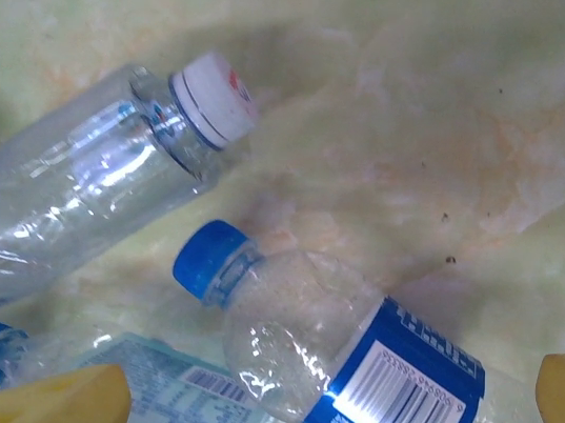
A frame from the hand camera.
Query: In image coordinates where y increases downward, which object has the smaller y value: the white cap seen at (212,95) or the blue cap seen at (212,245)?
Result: the white cap
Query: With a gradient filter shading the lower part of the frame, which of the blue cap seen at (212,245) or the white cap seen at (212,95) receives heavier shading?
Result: the blue cap
